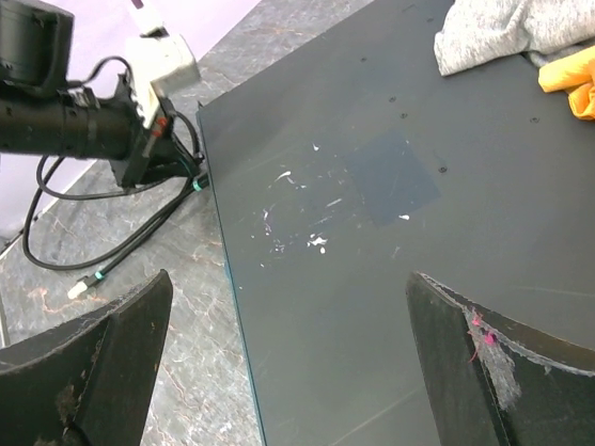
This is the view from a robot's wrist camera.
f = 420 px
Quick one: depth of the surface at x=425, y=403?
0.232 m
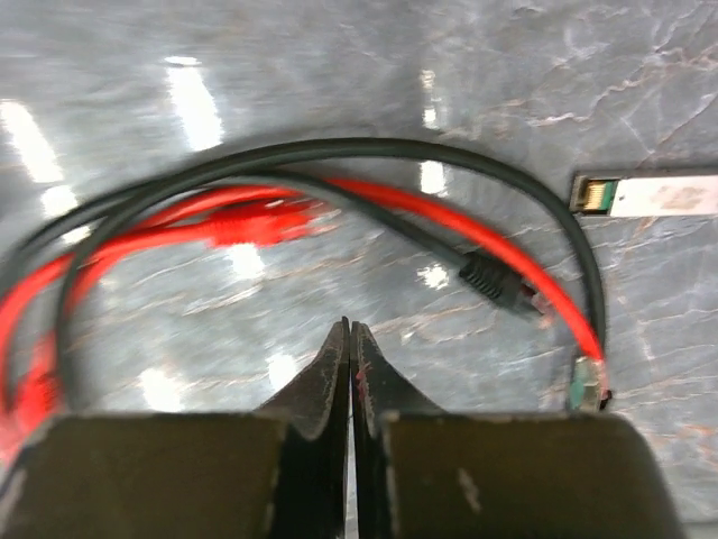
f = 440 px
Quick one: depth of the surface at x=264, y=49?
0.127 m
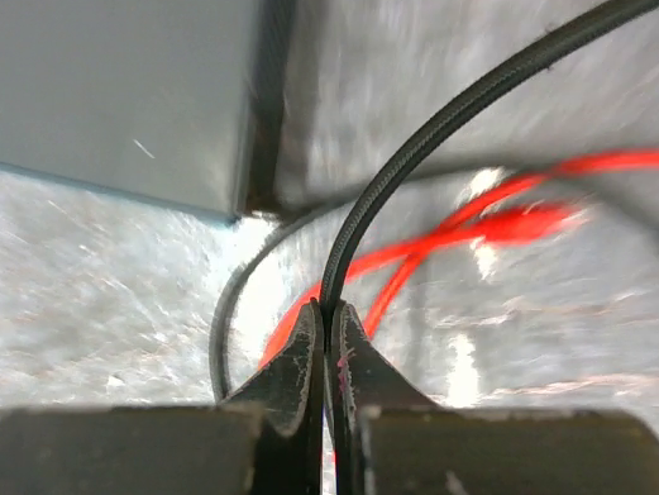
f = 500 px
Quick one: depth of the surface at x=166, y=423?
0.034 m
